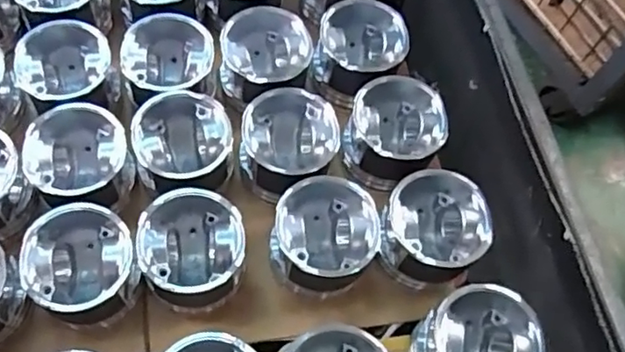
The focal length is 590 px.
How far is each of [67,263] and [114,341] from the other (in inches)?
4.00

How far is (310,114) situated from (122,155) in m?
0.222

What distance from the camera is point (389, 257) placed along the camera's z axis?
0.684 m

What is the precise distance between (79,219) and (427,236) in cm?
39.4

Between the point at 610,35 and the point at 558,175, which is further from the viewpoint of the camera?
the point at 610,35

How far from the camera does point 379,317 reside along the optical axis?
68.3 centimetres

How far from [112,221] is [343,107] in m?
0.336

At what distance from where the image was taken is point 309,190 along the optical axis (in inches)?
25.56

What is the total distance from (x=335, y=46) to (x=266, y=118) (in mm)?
130

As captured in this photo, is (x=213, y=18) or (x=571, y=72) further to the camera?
(x=571, y=72)

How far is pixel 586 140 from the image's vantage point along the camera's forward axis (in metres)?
1.455

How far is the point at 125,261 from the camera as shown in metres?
0.582

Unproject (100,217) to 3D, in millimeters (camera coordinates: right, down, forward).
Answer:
(-226, 44, 613)

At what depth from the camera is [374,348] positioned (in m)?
0.576

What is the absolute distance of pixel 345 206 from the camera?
672 millimetres

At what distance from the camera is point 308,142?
713 millimetres

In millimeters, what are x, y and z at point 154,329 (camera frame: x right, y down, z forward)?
(-176, 172, 643)

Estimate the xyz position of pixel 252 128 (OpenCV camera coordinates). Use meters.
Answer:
(-0.070, -0.054, 0.678)

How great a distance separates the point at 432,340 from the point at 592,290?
15.8cm

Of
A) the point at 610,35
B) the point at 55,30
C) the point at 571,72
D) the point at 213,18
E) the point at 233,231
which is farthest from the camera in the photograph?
the point at 571,72

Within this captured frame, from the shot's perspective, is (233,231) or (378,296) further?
(378,296)

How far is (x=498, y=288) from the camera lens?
0.616 metres

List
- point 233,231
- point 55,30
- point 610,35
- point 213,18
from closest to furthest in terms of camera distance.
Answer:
point 233,231, point 55,30, point 213,18, point 610,35
